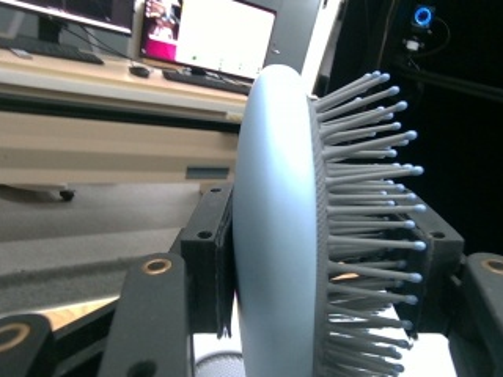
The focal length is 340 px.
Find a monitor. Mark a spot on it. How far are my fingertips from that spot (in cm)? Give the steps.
Where the fingertips would meet: at (300, 210), depth ≈ 11.4 cm
Monitor: at (208, 35), depth ≈ 159.7 cm
Forward = object depth - fingertip depth = 159.7 - 11.4 = 148.3 cm
Right of the fingertips ≈ -30.6 cm
Down from the fingertips ≈ -72.7 cm
Distance = √(forward² + right² + down²) = √(148.3² + (-30.6)² + (-72.7)²) = 168.0 cm
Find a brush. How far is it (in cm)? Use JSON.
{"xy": [304, 294], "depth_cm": 6.8}
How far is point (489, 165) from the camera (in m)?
1.163
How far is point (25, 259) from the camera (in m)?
1.313
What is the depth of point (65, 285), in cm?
126.1
